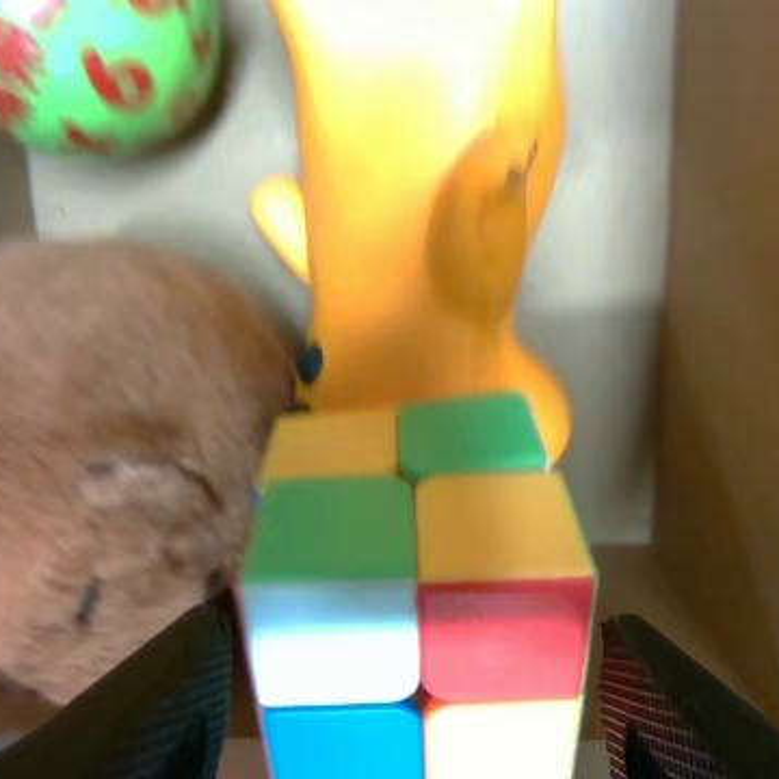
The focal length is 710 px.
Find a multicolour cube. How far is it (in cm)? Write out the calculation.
Position in the image: (420, 576)
Edges: (241, 586), (596, 586)
Apparent span = 596 − 241 = 355 px
Physical span ≈ 4.7 cm
Distance from the camera = focal length × physical span ÷ apparent span = 710 × 4.7 ÷ 355 = 9.4 cm
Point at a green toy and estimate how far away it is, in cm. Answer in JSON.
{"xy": [83, 74], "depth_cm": 14.0}
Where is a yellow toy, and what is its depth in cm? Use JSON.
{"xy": [401, 228], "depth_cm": 13.8}
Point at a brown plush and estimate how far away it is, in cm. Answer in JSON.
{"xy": [31, 509], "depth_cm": 11.2}
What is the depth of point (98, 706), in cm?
6.6
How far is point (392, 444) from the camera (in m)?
0.120
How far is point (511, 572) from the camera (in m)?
0.093
